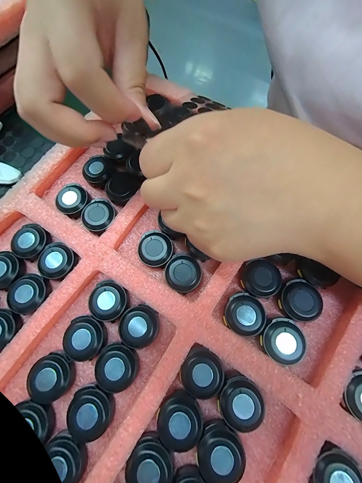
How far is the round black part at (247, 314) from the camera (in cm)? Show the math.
Opposite edges: (244, 292), (244, 336)
Physical size ≈ 3.3 cm
Apparent size = 336 − 292 = 44 px
Focal length ≈ 210 px
Depth = focal length × physical size / apparent size = 210 × 3.3 / 44 = 15.8 cm
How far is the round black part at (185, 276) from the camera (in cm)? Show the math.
Opposite edges: (183, 254), (183, 294)
Physical size ≈ 3.2 cm
Apparent size = 294 − 254 = 40 px
Depth = focal length × physical size / apparent size = 210 × 3.2 / 40 = 16.8 cm
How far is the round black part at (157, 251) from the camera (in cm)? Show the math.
Opposite edges: (155, 230), (155, 268)
Physical size ≈ 3.2 cm
Apparent size = 268 − 230 = 38 px
Depth = focal length × physical size / apparent size = 210 × 3.2 / 38 = 17.7 cm
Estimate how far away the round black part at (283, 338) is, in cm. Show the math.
Opposite edges: (283, 317), (283, 365)
Physical size ≈ 3.4 cm
Apparent size = 365 − 317 = 48 px
Depth = focal length × physical size / apparent size = 210 × 3.4 / 48 = 14.9 cm
